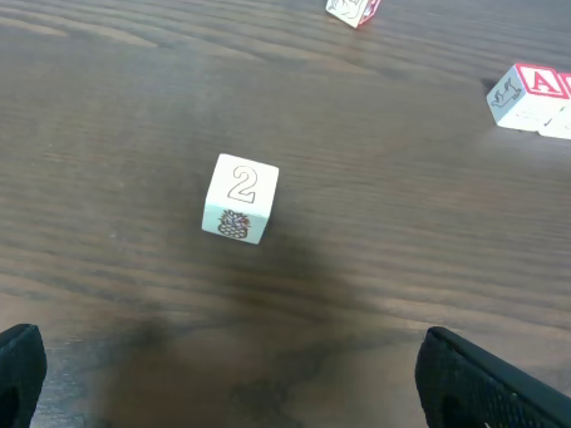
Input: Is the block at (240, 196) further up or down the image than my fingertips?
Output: up
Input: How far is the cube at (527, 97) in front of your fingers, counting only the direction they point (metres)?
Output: approximately 0.189 metres
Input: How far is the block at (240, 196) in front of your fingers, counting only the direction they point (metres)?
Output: approximately 0.098 metres
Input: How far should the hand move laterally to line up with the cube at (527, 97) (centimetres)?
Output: 19.1 centimetres to the right
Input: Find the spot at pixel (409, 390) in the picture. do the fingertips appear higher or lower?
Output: higher
